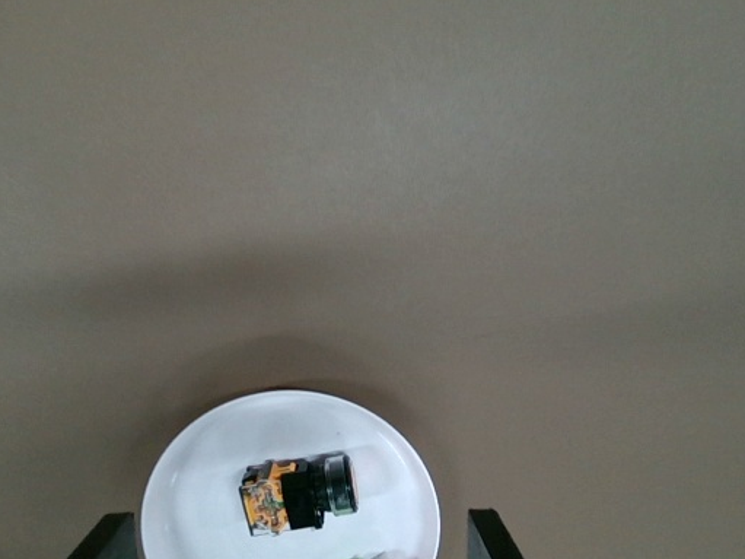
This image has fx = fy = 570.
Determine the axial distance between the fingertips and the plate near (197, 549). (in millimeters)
191

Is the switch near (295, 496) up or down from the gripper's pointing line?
down

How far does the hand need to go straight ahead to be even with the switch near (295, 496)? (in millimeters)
158

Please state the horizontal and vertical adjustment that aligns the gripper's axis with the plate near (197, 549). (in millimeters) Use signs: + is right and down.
(-79, 115)

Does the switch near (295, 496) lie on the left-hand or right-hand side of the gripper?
left

